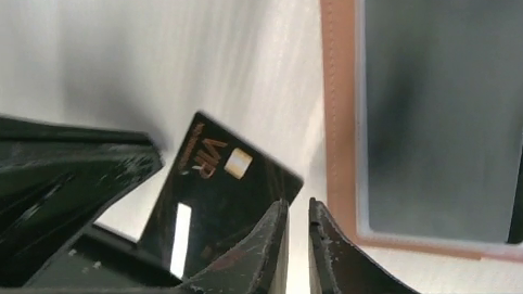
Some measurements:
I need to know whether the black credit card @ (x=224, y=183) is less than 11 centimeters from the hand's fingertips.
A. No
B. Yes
B
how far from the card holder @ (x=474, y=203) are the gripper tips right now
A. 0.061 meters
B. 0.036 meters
A
